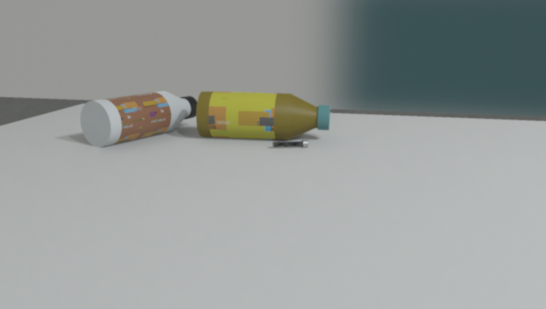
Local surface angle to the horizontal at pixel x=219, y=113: 78 degrees
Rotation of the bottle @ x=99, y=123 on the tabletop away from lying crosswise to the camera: 56 degrees
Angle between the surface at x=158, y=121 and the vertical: 12 degrees
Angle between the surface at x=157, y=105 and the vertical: 31 degrees
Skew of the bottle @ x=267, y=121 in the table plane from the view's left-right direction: 8 degrees
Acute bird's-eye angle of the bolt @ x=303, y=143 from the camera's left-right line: 8 degrees
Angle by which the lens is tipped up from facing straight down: 76 degrees
